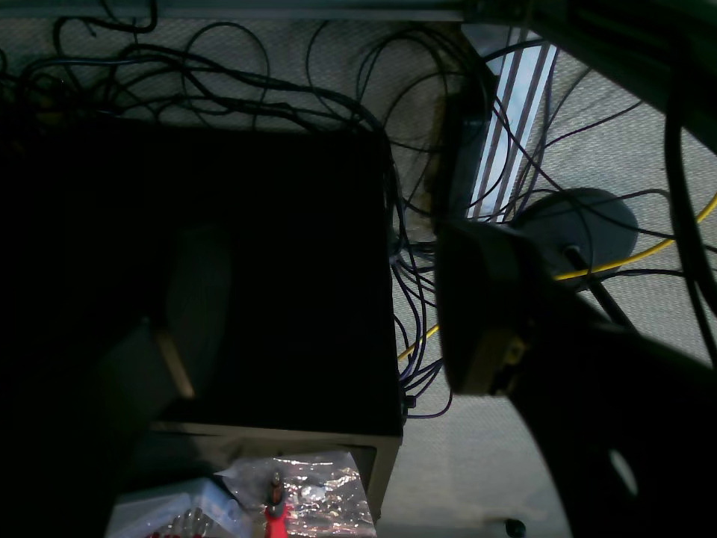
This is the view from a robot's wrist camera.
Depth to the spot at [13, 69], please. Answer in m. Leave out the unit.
0.551
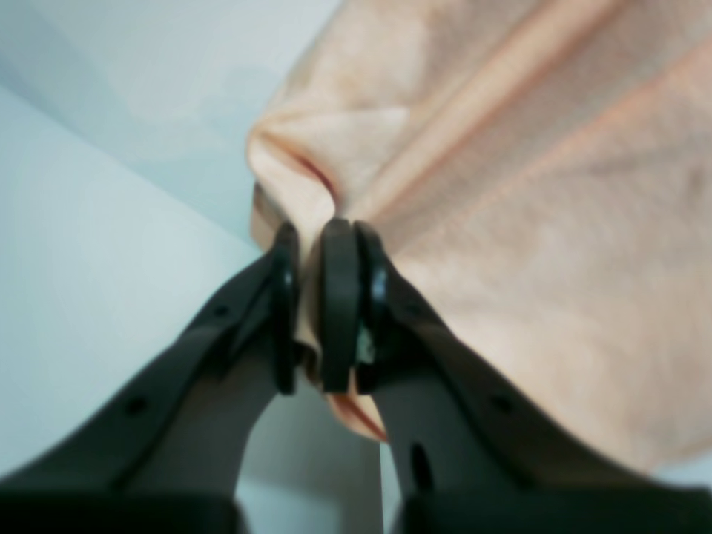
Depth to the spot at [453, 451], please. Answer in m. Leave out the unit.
0.066
